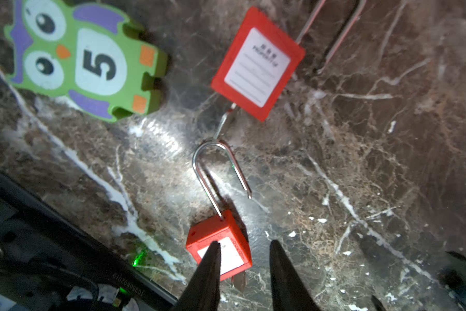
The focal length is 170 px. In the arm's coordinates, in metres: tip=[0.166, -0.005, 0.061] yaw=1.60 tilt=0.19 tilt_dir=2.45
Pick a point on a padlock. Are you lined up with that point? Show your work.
Padlock: at (215, 228)
Going straight down, the gripper lands at: (233, 192)
Error right in the picture ≈ -0.016 m
Error up in the picture ≈ -0.019 m
Picture right, in the arm's axes = (cos(yaw), sin(yaw)) = (cos(1.60), sin(1.60)) = (-0.029, 1.000)
Picture up, in the arm's axes = (-sin(yaw), cos(yaw)) = (-1.000, -0.029)
Move = error right * picture right + error up * picture up = -0.016 * (-0.029, 1.000) + (-0.019) * (-1.000, -0.029) = (0.019, -0.015) m
Target = tip + move = (0.166, -0.005) + (0.019, -0.015) = (0.185, -0.020) m
Distance to move = sqrt(0.019^2 + (-0.015)^2) = 0.024 m
Lined up (within 0.02 m)? 0.024 >= 0.02, so no
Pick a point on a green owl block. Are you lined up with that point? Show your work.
Green owl block: at (83, 59)
Going straight down, the gripper lands at: (233, 192)
Error right in the picture ≈ -0.077 m
Error up in the picture ≈ 0.091 m
Picture right, in the arm's axes = (cos(yaw), sin(yaw)) = (cos(1.60), sin(1.60)) = (-0.029, 1.000)
Picture up, in the arm's axes = (-sin(yaw), cos(yaw)) = (-1.000, -0.029)
Move = error right * picture right + error up * picture up = -0.077 * (-0.029, 1.000) + 0.091 * (-1.000, -0.029) = (-0.089, -0.080) m
Target = tip + move = (0.166, -0.005) + (-0.089, -0.080) = (0.077, -0.085) m
Distance to move = sqrt((-0.089)^2 + (-0.080)^2) = 0.120 m
Lined up (within 0.02 m)? 0.120 >= 0.02, so no
